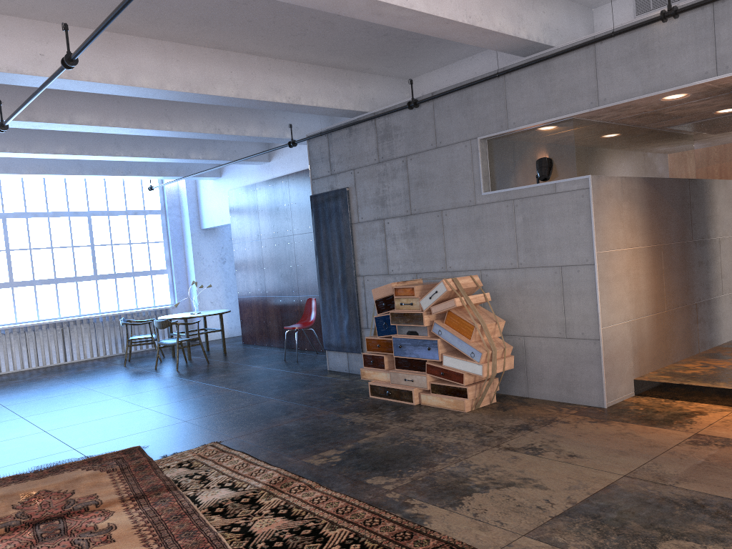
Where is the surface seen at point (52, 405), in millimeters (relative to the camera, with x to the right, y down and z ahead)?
(-4436, 1529, 8251)

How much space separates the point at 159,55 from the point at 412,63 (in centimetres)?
311

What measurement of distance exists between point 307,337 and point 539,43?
6246 mm

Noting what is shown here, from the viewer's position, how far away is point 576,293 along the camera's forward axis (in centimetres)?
596

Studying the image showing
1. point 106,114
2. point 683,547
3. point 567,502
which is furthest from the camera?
point 106,114

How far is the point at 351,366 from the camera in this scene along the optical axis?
28.5 ft

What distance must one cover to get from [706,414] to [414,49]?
5.05 meters

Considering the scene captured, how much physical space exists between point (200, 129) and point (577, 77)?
523 cm

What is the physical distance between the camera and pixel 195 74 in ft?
22.0

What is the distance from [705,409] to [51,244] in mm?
11973

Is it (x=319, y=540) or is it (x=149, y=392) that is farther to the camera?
(x=149, y=392)

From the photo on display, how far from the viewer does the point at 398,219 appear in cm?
769

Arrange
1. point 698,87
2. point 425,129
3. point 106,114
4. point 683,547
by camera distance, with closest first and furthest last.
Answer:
point 683,547, point 698,87, point 425,129, point 106,114

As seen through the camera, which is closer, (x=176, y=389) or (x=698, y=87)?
(x=698, y=87)

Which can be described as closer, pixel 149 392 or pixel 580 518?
pixel 580 518

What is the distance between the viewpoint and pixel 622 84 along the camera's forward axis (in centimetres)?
541

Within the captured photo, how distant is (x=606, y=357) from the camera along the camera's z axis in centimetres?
587

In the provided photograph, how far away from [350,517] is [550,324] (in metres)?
3.15

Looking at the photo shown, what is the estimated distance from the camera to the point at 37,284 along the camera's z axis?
12377 mm

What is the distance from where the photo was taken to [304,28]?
256 inches

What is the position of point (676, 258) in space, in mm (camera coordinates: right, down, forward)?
(3073, -324, 6859)

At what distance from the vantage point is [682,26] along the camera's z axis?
500cm

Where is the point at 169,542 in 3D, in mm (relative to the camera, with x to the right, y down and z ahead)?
(-1298, 1483, 3686)
